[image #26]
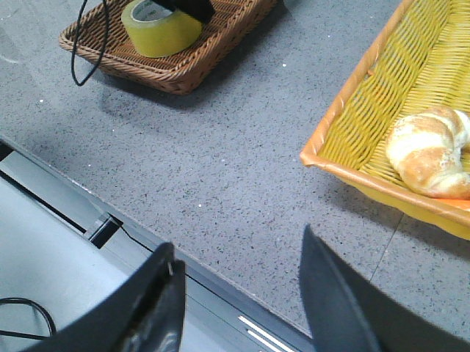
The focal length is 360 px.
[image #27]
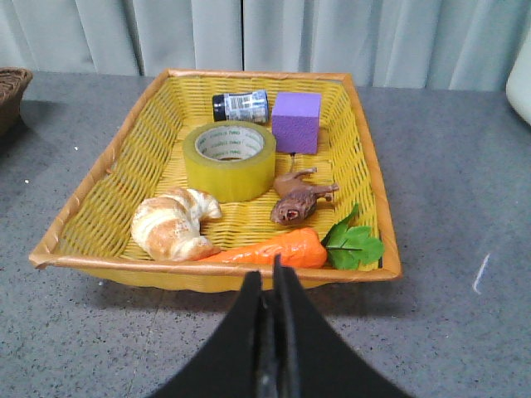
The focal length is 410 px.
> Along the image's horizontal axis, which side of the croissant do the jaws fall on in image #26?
left
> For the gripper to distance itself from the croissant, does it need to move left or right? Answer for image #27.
right
